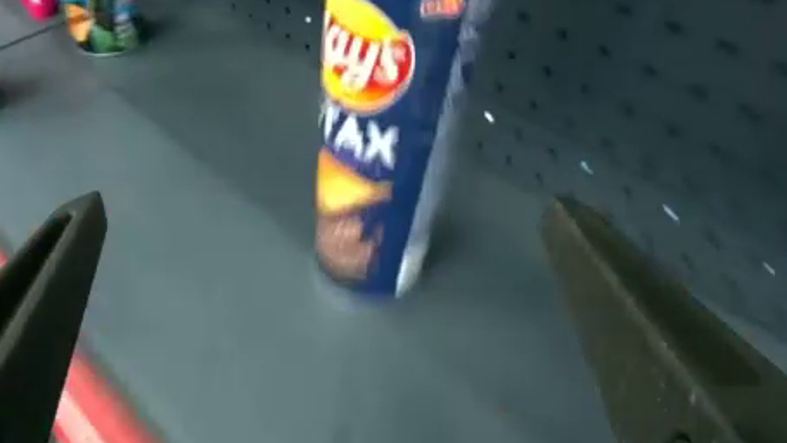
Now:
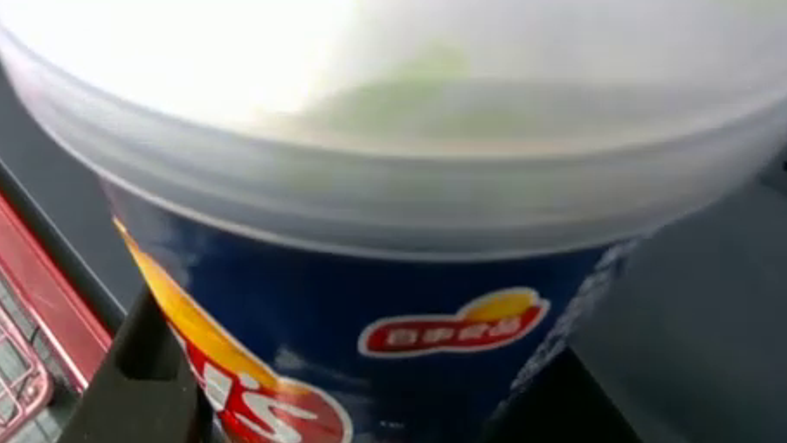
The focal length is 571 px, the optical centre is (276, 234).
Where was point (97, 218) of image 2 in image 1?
hidden
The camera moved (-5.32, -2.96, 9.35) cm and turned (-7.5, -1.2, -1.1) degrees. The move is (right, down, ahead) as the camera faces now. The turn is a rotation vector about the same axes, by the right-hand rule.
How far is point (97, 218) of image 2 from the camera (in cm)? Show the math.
Match in image 1: hidden, so can't triangulate
Depth by eye ≈ 26.5 cm
